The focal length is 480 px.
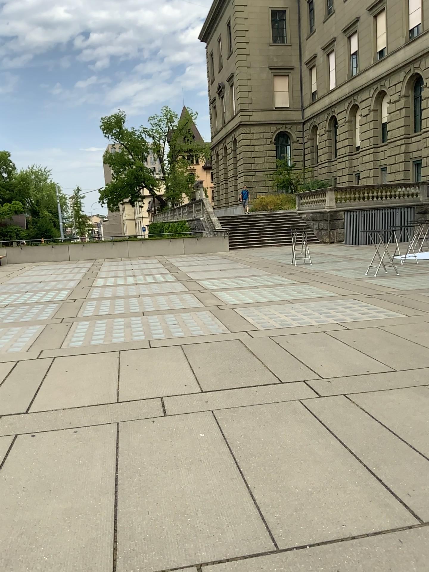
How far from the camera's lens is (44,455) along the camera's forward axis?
3184mm

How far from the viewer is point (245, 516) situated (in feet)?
7.99

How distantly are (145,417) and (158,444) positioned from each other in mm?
486

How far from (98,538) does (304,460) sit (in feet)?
4.29

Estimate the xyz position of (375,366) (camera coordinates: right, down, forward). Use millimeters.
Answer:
(1576, 809, 4684)

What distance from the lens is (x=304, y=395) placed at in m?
4.05

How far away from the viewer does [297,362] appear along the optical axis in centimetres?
494

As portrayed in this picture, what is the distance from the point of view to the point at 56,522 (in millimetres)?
2453

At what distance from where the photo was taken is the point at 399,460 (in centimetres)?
293

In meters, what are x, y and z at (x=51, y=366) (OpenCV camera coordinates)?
(-1.72, 0.86, 4.98)

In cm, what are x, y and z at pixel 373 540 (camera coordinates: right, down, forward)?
(74, 120, 223)

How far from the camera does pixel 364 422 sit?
137 inches

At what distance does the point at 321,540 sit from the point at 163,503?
33.9 inches

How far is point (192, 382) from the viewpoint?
448 cm

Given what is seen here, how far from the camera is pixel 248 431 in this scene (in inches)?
135

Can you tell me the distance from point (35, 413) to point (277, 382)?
2.10 m
